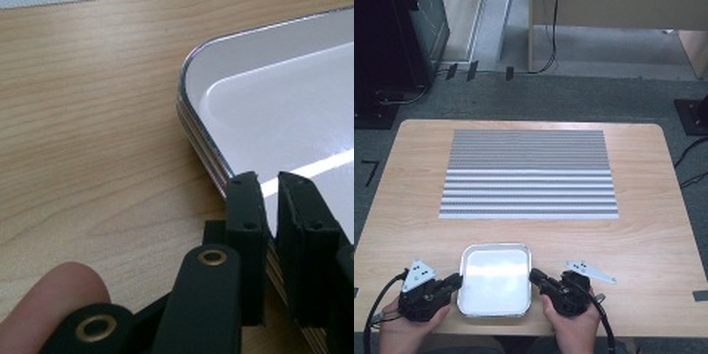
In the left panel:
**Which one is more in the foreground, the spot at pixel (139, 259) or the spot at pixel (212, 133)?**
The spot at pixel (139, 259)

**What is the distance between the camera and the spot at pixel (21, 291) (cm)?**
12.2 cm

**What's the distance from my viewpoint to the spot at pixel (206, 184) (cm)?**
14.8 cm

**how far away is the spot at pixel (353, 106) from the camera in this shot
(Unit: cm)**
16.6 cm

